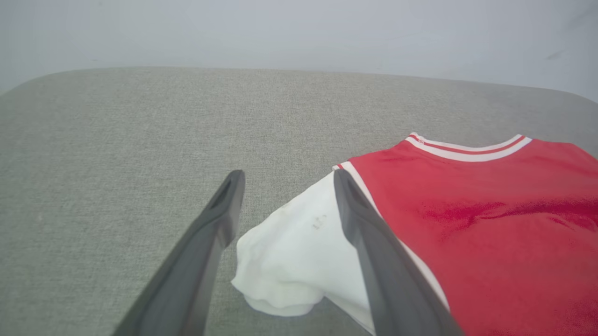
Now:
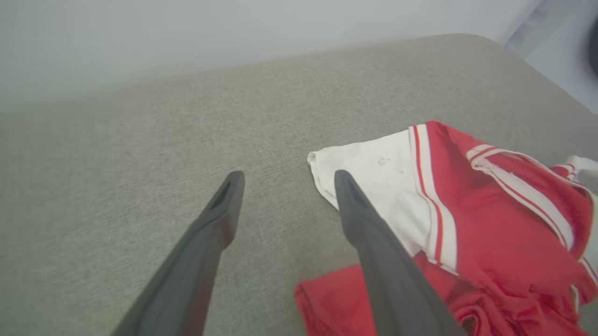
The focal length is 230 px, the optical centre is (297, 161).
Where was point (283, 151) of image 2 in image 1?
[392, 129]
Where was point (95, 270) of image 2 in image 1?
[236, 165]
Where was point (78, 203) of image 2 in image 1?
[228, 122]
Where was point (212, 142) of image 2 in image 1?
[333, 110]
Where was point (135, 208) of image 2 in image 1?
[271, 135]
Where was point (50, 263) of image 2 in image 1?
[203, 152]
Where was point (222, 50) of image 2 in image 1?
[330, 64]
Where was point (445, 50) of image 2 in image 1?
[546, 97]
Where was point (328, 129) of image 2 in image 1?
[433, 123]
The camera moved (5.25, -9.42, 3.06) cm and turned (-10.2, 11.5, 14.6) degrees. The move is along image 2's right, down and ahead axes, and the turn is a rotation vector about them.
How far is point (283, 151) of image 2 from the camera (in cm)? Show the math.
Match in image 1: (392, 129)
Lens distortion: small
Corrected for the turn = (392, 129) rotated by (10.2, -11.5, -14.6) degrees = (329, 72)
Disparity in y = 72 − 151 = -79 px
Pixels from centre = 72 − 161 = -89 px
Depth = (focal length × move down − pixels from centre × move ahead) ÷ disparity = (230 × (-9.42) − (-89) × 3.06) ÷ (-79) = (-2166.6 − (-272.34)) ÷ (-79) = -1894.26 ÷ (-79) = 24.0 cm
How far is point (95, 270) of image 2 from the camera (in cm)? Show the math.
Match in image 1: (236, 165)
Lens distortion: too large to triangulate
Depth ≈ 16.2 cm
